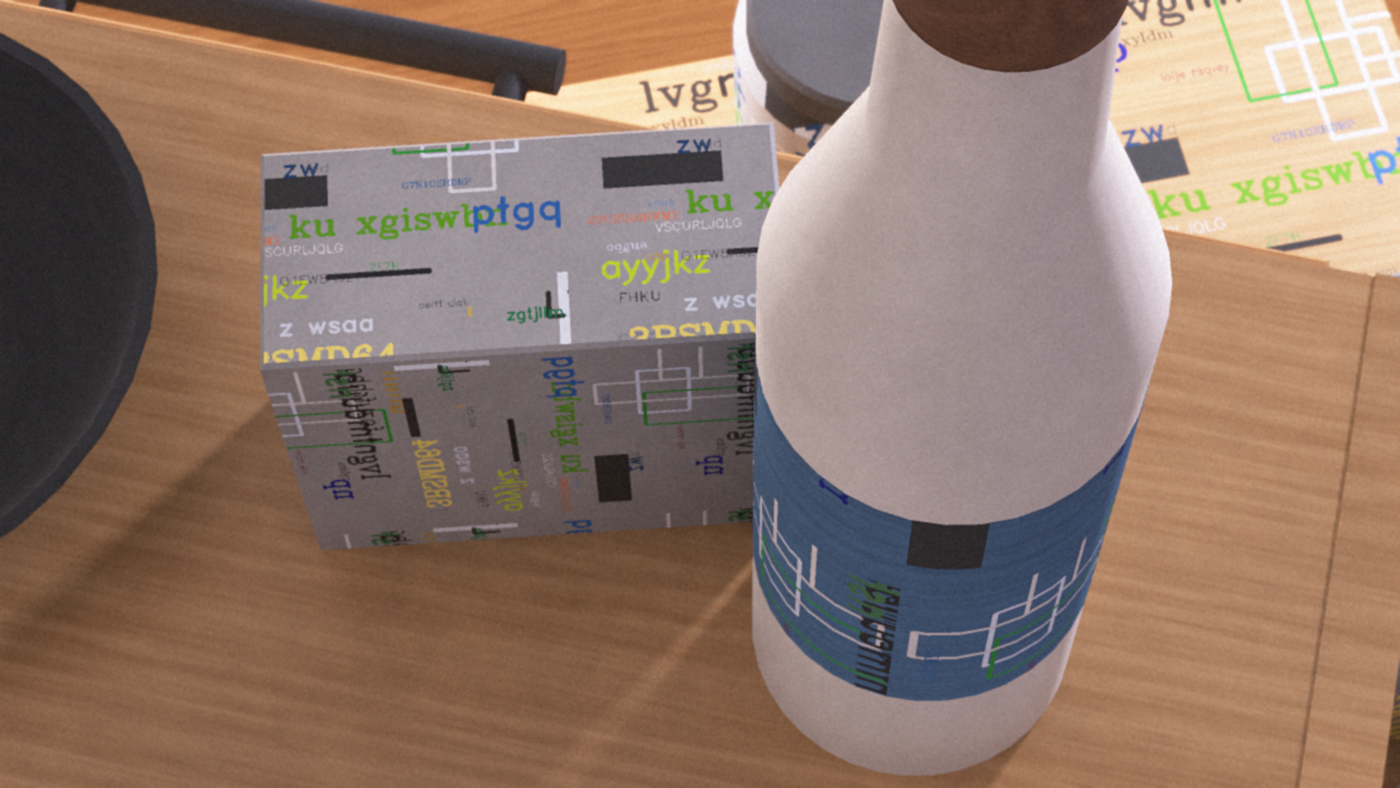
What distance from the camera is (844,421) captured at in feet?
1.30

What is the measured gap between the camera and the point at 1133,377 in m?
0.40

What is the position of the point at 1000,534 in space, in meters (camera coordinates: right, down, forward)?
(0.045, 0.021, 0.420)

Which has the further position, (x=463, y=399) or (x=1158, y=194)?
(x=1158, y=194)

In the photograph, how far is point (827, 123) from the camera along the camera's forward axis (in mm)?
871

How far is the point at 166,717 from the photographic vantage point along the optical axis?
1.723 feet

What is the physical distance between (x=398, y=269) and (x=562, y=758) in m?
0.10

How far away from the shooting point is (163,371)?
21.94 inches

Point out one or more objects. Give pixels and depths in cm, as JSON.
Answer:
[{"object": "box", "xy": [516, 332], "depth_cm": 47.2}]

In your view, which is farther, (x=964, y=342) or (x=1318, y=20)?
(x=1318, y=20)

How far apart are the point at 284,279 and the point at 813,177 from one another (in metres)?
0.12

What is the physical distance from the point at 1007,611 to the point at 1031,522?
1.37 inches

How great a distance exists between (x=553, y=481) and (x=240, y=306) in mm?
86

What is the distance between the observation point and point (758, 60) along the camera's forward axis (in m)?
0.88

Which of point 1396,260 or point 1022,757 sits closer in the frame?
point 1022,757

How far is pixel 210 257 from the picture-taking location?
0.57 meters

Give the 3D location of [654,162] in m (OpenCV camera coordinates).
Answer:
(-0.008, -0.040, 0.486)

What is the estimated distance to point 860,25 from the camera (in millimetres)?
872
